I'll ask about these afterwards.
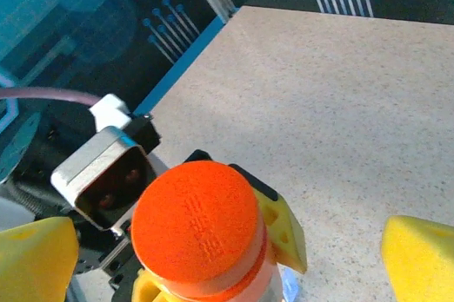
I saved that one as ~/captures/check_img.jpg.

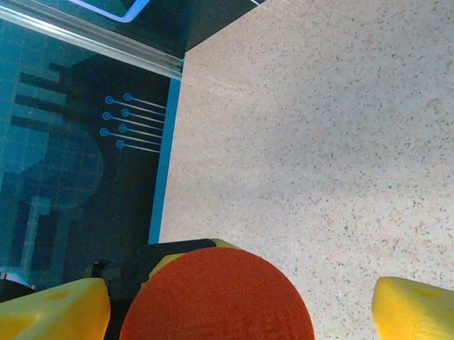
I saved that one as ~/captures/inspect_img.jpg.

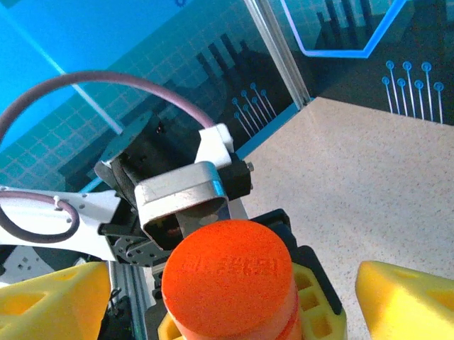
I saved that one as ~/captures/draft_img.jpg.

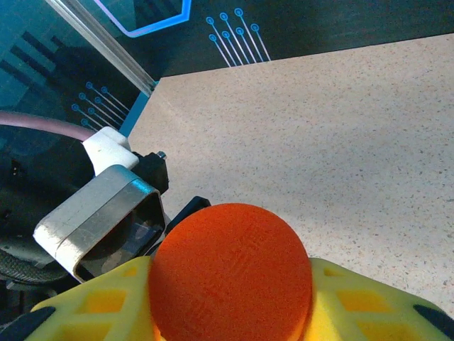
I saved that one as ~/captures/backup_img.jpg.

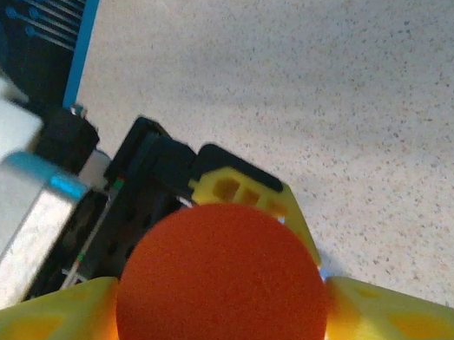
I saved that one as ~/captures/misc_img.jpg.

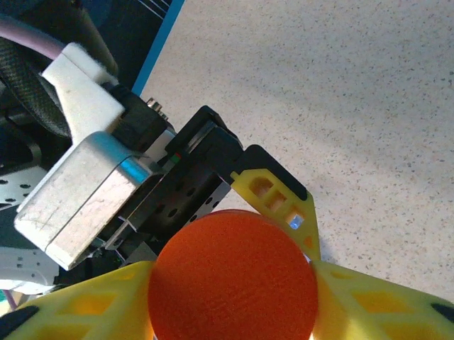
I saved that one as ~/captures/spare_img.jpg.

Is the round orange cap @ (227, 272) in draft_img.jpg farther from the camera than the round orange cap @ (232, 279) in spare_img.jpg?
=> Yes
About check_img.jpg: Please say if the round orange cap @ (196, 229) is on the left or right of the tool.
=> left
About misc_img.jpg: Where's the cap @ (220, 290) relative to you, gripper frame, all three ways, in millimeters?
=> left: 1, up: 13 and back: 11
